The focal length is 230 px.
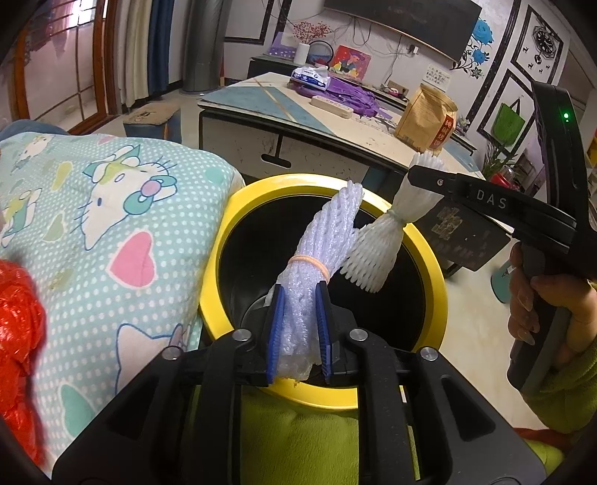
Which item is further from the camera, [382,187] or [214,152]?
[214,152]

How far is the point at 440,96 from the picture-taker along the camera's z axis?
1.847 feet

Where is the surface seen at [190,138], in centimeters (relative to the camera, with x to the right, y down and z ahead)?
(-65.8, -60.3, 120.1)

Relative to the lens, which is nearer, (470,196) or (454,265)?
(470,196)

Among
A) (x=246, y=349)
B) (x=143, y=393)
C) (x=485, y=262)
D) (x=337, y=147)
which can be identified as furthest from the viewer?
(x=485, y=262)

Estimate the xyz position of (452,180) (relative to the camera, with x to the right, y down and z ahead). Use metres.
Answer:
(0.108, -0.040, 0.131)

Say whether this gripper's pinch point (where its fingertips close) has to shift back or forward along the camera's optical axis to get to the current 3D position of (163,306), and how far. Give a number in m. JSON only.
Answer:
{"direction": "back", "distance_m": 0.023}

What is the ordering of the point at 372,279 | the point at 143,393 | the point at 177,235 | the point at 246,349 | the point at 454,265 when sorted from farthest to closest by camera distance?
the point at 454,265 → the point at 372,279 → the point at 177,235 → the point at 246,349 → the point at 143,393

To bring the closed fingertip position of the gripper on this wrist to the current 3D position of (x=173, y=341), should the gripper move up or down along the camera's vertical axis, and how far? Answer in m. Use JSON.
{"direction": "down", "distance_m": 0.023}

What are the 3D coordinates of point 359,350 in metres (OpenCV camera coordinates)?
(0.021, 0.038, 0.070)

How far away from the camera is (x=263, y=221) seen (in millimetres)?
288

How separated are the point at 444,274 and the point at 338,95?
959 millimetres

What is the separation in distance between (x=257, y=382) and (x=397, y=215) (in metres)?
0.18

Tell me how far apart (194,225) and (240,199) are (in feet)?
0.34

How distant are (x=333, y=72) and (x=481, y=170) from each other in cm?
162.1

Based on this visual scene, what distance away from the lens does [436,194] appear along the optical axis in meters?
0.17

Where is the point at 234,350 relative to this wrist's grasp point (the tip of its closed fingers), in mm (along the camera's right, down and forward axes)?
(-21, 3, -63)

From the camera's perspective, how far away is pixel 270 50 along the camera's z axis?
5.043ft

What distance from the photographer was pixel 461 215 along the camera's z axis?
64.9 cm

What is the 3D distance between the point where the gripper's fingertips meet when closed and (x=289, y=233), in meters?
0.20

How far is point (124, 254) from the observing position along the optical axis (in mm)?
105

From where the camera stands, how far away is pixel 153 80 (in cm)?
129.7

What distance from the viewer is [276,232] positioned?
0.32m

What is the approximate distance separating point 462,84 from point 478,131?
0.51 m

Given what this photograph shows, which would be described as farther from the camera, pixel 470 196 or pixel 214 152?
pixel 214 152

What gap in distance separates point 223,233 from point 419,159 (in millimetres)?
197

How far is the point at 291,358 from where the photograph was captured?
0.330 feet
